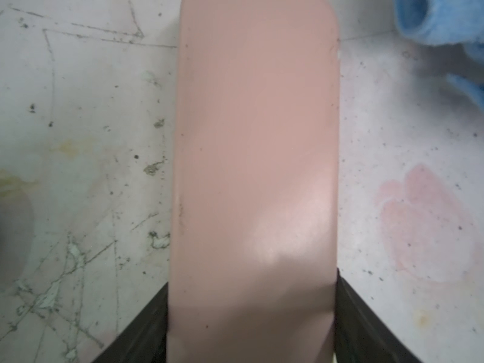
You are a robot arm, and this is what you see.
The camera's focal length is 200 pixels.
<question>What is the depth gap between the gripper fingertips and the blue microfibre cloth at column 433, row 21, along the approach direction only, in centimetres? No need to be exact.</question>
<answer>3 centimetres</answer>
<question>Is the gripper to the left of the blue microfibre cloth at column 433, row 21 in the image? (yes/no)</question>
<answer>yes</answer>
